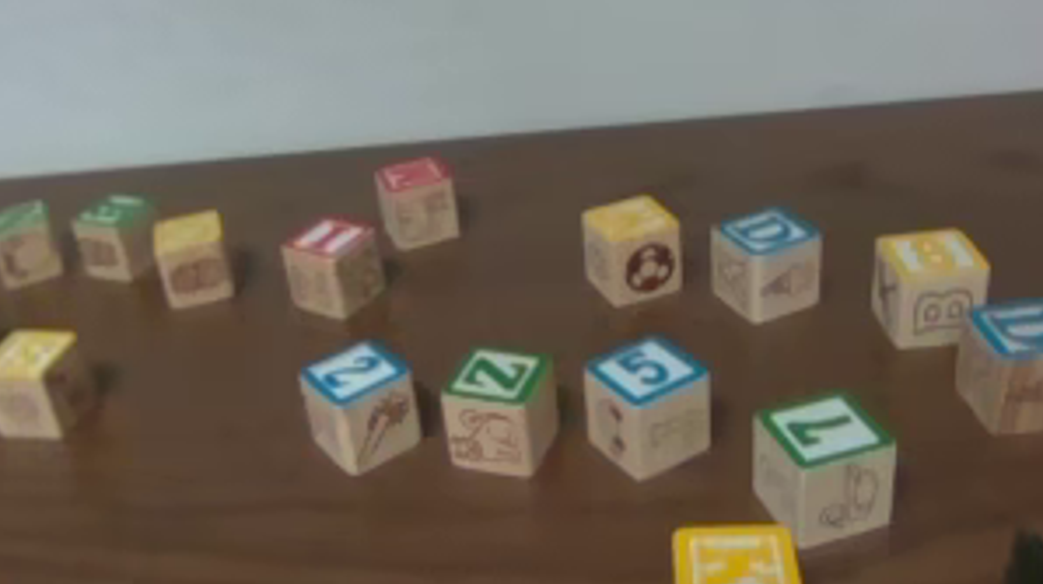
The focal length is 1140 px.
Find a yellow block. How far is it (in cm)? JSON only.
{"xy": [736, 568], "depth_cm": 29.0}
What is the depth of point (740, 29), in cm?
57.9
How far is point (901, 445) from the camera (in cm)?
36.4
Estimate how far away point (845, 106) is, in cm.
59.2
